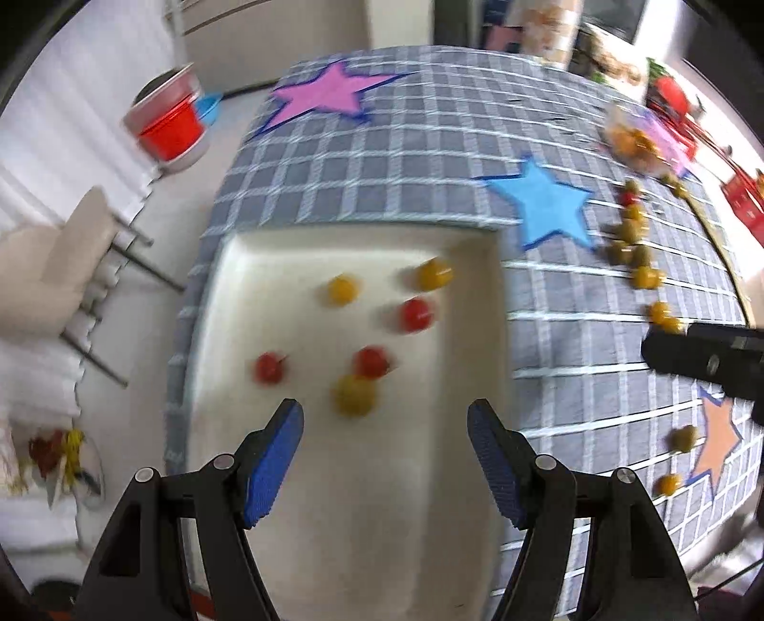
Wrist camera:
Question: How much is the width of the red cherry tomato located at column 415, row 311 in mm? Just the number.
Answer: 20

